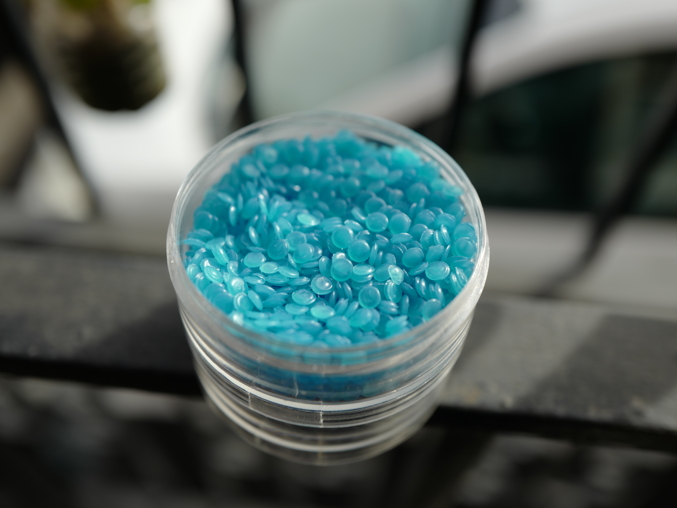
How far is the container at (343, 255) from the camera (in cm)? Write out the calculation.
Endpoints: (326, 113), (326, 464)
Physical size ≈ 7.7 cm
Size in the image = 464 − 113 = 351 px
Focal length ≈ 600 px
Depth = focal length × physical size / size in the image = 600 × 7.7 / 351 = 13.2 cm
